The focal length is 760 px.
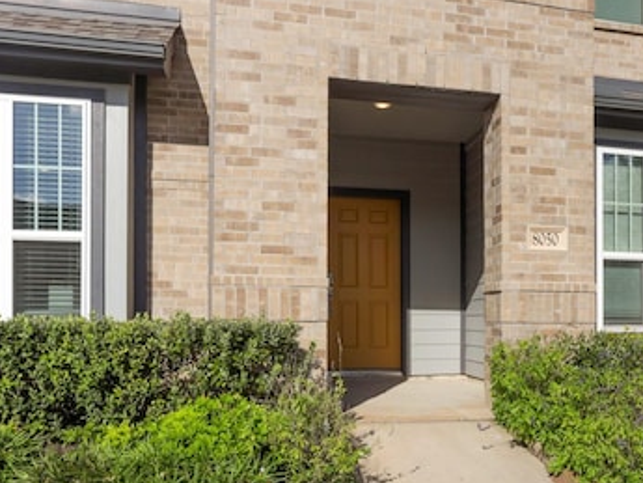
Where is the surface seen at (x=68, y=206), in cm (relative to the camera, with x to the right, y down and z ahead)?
(-211, -30, 678)

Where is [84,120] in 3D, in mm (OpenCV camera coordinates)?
(-1994, -1038, 6854)

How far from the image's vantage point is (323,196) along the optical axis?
22.8 feet

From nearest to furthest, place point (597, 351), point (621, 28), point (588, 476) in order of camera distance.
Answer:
1. point (588, 476)
2. point (597, 351)
3. point (621, 28)

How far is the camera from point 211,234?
690 cm

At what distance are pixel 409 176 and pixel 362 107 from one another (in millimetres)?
1721

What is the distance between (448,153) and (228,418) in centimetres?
549

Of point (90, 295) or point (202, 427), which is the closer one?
point (202, 427)

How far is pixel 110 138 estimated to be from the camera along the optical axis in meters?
6.84

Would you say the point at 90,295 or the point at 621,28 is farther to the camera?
the point at 621,28

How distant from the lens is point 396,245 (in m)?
9.75

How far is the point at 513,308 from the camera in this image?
7.12m

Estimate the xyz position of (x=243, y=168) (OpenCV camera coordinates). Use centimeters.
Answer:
(-67, -65, 689)

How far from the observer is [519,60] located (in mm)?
7337

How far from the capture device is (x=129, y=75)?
6.93 meters

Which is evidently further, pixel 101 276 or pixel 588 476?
pixel 101 276

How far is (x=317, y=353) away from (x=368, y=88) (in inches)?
101

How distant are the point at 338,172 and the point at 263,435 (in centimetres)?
500

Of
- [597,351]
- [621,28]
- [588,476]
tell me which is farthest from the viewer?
[621,28]

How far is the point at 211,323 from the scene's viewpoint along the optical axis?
6146 mm

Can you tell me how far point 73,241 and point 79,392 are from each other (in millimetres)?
1480

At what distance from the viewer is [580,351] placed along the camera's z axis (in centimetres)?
640

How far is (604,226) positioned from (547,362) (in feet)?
9.96
